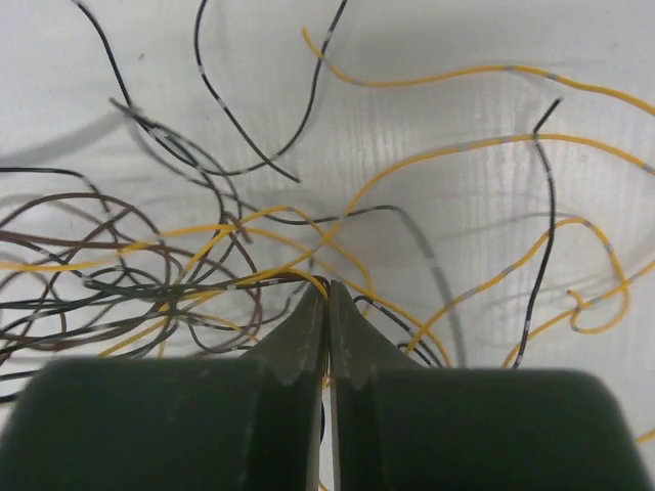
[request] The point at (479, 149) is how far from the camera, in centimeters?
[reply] 13.9 cm
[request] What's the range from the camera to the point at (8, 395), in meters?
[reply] 0.222 m
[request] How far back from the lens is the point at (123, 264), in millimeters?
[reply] 187 mm
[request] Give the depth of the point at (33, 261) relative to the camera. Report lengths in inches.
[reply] 7.8 in
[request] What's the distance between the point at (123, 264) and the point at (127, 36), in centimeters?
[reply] 9.8 cm
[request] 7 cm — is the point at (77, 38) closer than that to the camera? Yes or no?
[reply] no
